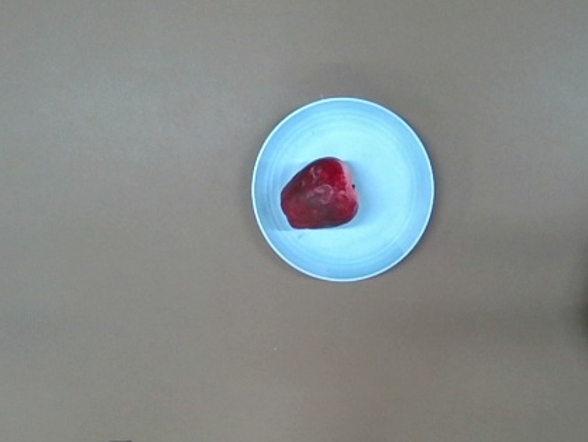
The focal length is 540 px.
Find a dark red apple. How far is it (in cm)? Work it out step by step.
Location: (319, 199)
Edges: (280, 205), (353, 185)
Span in the image = sqrt((353 - 280)^2 + (205 - 185)^2) = 76 px
Actual span ≈ 8.0 cm
Distance from the camera = focal length * actual span / span in the image = 540 * 8.0 / 76 = 56.8 cm
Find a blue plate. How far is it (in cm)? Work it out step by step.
Location: (356, 132)
Edges: (342, 98), (342, 280)
Span in the image = 280 - 98 = 182 px
Actual span ≈ 19.8 cm
Distance from the camera = focal length * actual span / span in the image = 540 * 19.8 / 182 = 58.7 cm
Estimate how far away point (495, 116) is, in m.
0.59
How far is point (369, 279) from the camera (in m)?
0.63
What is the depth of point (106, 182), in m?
0.62
